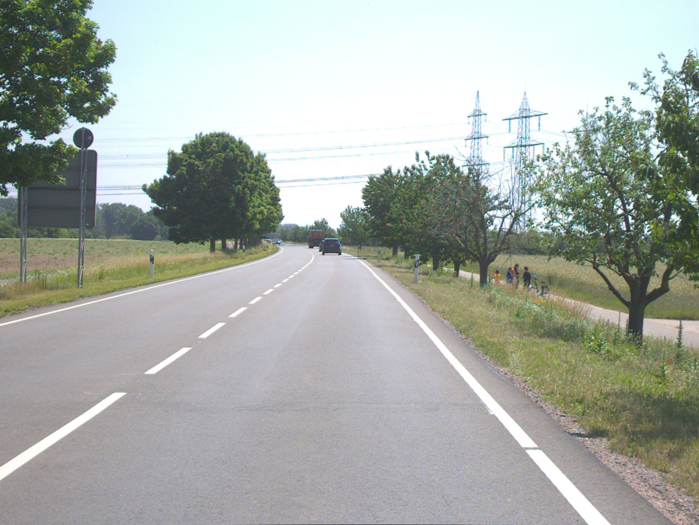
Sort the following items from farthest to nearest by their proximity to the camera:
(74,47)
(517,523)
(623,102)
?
(74,47) → (623,102) → (517,523)

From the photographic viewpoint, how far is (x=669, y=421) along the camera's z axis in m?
12.9

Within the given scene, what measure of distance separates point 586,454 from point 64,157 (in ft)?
95.0

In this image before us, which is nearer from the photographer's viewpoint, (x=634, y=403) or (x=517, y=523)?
(x=517, y=523)

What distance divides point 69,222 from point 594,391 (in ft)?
97.7

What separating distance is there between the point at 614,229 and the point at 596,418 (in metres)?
14.8

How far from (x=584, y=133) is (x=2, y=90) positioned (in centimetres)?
1684

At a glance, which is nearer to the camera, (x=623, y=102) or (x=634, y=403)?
(x=634, y=403)

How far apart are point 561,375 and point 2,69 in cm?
2189

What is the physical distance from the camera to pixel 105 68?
122 ft

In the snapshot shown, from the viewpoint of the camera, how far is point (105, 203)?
43381 millimetres

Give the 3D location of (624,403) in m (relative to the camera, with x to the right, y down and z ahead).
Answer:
(2.61, 1.33, 14.24)

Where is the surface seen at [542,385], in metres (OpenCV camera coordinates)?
(2.06, 1.30, 15.96)

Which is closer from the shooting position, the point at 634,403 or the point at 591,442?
the point at 591,442

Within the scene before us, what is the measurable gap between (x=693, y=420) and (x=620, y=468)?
10.4 feet

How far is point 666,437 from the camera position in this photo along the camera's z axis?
11.9 m

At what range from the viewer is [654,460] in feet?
34.2

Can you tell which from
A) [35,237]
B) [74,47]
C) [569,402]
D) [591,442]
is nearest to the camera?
[591,442]

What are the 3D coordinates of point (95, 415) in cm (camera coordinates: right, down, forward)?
(-215, 128, 1265)

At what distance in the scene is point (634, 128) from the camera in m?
28.2

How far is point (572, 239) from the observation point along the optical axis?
96.8 ft

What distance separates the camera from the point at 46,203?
43.5m

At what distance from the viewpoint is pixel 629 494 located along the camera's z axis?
901cm
